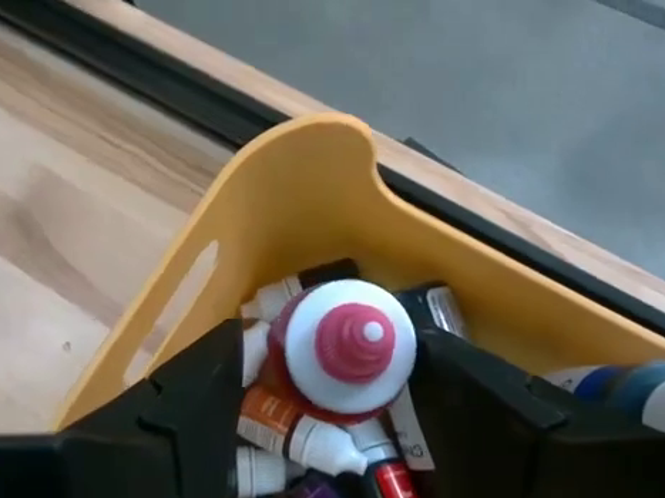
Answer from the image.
Q1. From the jaws, how far left or right is the round pink-red cap at pixel 348,342? Answer in a sentence.
A1. The TCP must translate sideways to align with the round pink-red cap at pixel 348,342, by 0.2 cm to the right.

